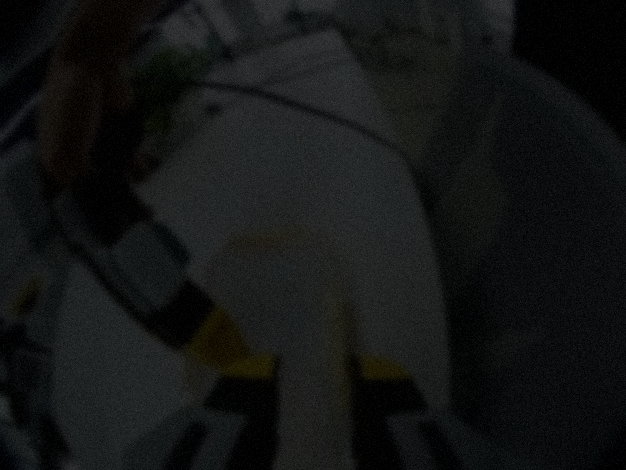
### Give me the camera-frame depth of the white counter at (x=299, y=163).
32.6cm

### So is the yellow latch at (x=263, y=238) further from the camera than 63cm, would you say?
no

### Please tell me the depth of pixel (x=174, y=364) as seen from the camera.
21.3cm

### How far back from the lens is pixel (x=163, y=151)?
60.7cm

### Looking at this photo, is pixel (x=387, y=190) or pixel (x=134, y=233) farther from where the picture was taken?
pixel (x=387, y=190)

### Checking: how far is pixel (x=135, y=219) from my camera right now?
12.5cm

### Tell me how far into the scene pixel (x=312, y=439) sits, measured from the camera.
13.8cm

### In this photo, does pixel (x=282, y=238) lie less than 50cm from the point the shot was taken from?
yes

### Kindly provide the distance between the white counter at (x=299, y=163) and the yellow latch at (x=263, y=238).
12.7cm

